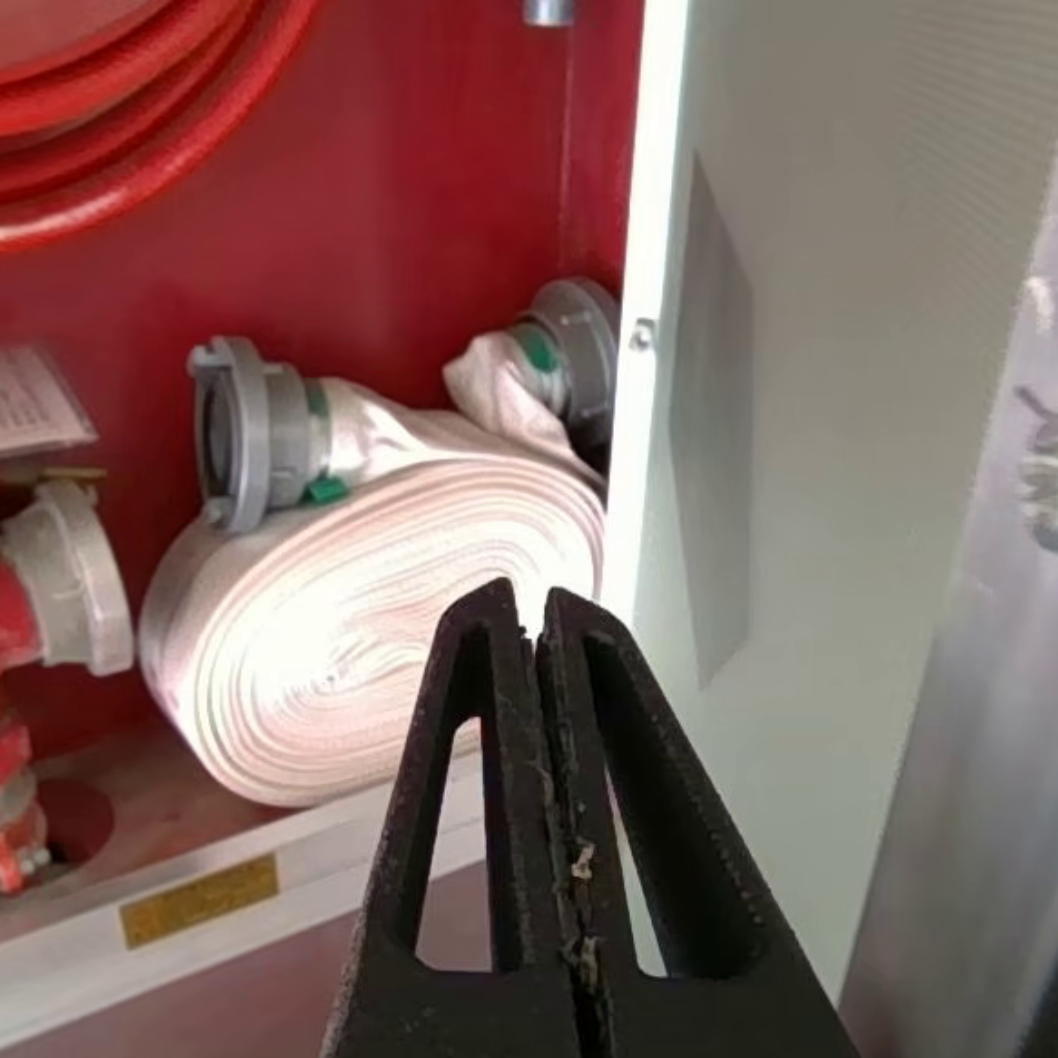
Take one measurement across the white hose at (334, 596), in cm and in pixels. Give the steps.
Physical size: about 29.9 cm
Edges: (182, 733), (543, 410)
Size in pixels = sqrt((543 - 182)^2 + (733 - 410)^2) = 484 px
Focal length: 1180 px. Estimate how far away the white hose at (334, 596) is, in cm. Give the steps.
Distance = focal length * physical size / size in pixels = 1180 * 29.9 / 484 = 72.9 cm
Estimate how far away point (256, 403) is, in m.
0.64
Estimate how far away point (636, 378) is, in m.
0.66
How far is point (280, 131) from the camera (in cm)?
67.6
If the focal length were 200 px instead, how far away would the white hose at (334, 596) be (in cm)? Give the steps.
Distance = focal length * physical size / size in pixels = 200 * 29.9 / 484 = 12.4 cm
